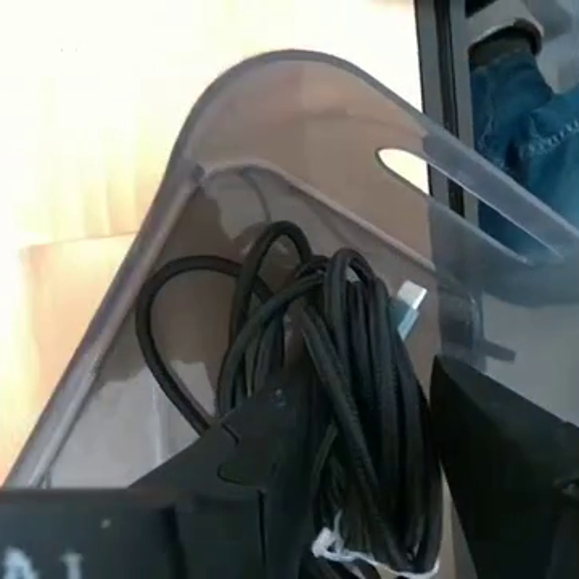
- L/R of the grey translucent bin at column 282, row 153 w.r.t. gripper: left
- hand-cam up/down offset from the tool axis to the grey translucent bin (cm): 4 up
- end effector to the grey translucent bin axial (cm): 9
